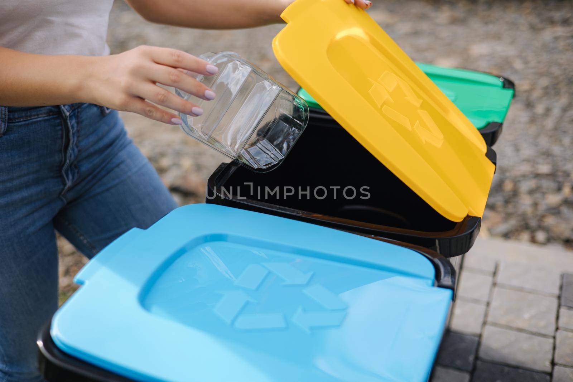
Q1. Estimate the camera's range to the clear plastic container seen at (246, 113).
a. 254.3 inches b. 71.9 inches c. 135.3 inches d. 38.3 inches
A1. d. 38.3 inches

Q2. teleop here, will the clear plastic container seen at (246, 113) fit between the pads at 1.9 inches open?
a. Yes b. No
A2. b. No

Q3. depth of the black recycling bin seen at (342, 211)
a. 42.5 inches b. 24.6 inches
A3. a. 42.5 inches

